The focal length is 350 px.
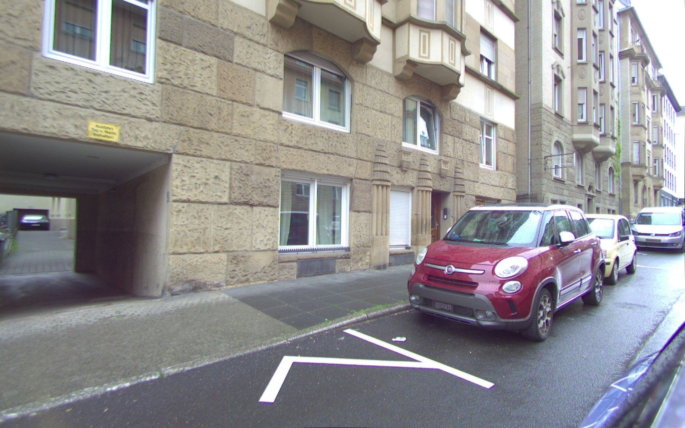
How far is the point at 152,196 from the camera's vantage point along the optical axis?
6.82m

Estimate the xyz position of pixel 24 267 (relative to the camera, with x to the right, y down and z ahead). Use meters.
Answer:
(-11.48, 2.03, 12.97)

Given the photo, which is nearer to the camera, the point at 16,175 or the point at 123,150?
the point at 123,150

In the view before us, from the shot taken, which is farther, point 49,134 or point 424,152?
point 424,152

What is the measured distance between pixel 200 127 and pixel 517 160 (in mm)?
12936

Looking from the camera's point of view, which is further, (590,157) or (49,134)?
(590,157)

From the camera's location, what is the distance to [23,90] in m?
4.65

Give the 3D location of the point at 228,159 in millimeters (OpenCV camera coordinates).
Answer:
(-2004, -891, 6485)

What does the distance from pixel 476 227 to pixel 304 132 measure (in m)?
3.92

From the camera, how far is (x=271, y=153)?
7036 millimetres

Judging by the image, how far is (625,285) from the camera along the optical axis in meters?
7.55

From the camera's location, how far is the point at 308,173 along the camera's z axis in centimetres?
787

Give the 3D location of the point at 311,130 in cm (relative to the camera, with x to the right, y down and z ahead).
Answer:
(-57, -166, 772)

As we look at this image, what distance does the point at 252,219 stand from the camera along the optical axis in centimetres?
679

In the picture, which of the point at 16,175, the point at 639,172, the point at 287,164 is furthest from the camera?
the point at 639,172

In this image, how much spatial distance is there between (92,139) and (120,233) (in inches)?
187

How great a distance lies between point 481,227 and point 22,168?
400 inches

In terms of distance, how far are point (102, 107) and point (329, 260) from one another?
5.12 m

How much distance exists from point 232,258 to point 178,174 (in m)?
1.71

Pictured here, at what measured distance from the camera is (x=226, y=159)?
6.46 meters

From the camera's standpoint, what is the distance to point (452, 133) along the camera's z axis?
11.4m

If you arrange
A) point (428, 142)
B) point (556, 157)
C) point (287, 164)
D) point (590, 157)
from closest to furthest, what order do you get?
1. point (287, 164)
2. point (428, 142)
3. point (556, 157)
4. point (590, 157)

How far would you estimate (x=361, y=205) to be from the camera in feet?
28.4
